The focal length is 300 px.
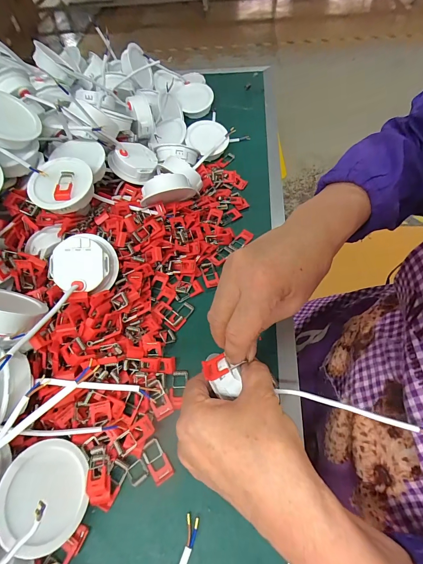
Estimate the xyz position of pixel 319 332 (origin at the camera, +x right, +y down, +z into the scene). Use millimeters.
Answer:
(151, 70, 416)

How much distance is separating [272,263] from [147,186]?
22.6 cm

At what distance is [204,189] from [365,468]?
0.388 metres

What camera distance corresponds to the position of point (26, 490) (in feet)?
0.733

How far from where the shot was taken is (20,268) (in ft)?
1.091

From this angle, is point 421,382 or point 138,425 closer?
point 421,382

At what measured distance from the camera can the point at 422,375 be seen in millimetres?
210

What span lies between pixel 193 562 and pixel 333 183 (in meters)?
0.338

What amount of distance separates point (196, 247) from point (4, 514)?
0.964 ft

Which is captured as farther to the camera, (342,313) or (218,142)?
(218,142)

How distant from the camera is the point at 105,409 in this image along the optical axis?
0.936 ft

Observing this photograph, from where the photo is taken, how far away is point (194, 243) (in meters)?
0.382

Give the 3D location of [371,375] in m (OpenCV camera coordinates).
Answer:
(0.151, 0.088, 0.281)

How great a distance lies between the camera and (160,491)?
10.25 inches

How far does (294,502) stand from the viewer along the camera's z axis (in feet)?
0.511

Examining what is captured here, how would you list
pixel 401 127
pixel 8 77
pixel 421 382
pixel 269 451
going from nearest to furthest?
pixel 269 451, pixel 421 382, pixel 401 127, pixel 8 77

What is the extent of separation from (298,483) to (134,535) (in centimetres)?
17.3

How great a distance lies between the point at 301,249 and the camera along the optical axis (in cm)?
21.4

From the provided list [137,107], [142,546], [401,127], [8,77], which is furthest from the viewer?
[137,107]

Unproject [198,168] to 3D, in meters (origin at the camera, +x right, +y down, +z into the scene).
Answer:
(-0.020, -0.176, 0.462)

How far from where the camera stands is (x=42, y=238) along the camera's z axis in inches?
13.61

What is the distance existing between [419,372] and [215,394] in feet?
0.486
